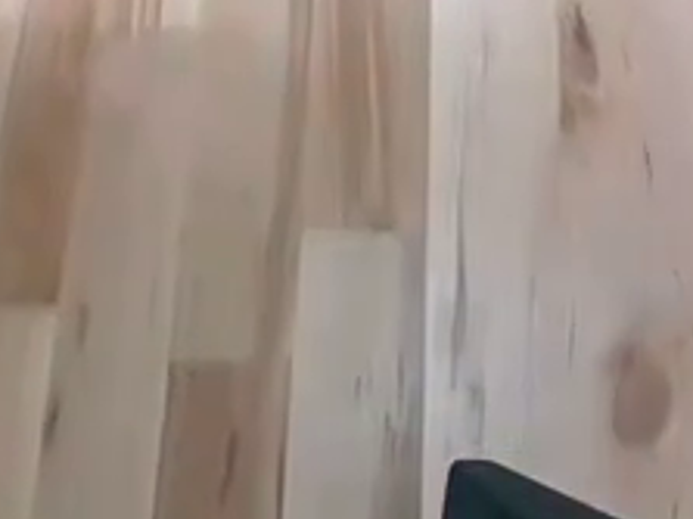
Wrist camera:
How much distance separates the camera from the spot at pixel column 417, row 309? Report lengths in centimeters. 35.8 cm
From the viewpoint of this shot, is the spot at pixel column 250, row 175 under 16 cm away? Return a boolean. False
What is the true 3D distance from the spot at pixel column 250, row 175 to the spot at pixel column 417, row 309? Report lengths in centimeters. 8.0 cm
